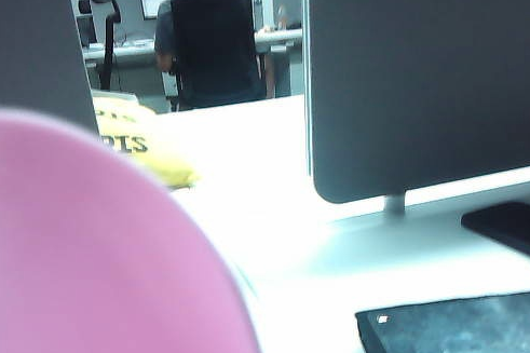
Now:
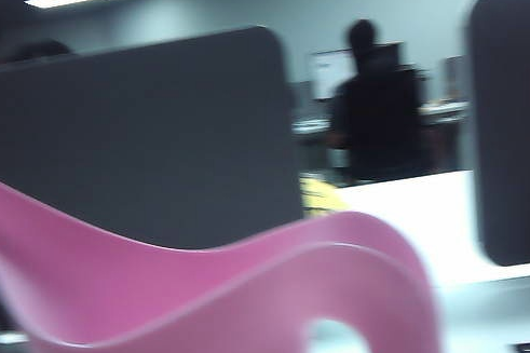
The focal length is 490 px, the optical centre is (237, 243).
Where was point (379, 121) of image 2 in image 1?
[211, 44]
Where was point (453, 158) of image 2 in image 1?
[284, 88]
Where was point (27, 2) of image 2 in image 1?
out of view
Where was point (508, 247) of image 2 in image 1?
[345, 182]
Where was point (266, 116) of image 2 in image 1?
out of view
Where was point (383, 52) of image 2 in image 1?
out of view
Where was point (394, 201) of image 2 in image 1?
[224, 129]
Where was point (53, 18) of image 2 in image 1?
out of view
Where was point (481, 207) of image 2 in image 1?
[316, 134]
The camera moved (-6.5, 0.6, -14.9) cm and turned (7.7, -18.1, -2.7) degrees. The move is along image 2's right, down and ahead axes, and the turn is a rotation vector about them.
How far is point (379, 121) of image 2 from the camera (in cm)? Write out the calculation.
Same point in image 1: (211, 44)
Lens distortion: small
With the camera's turn undone = (211, 44) rotated by (-7.7, 18.1, 2.7) degrees = (375, 115)
Disparity in y = 115 - 121 = -6 px, too small to triangulate
Depth ≈ 288.3 cm
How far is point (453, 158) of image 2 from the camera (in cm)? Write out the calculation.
Same point in image 1: (284, 88)
Lens distortion: small
With the camera's turn undone = (284, 88) rotated by (-7.7, 18.1, 2.7) degrees = (453, 155)
Disparity in y = 155 - 158 = -3 px, too small to triangulate
Depth ≈ 353.5 cm
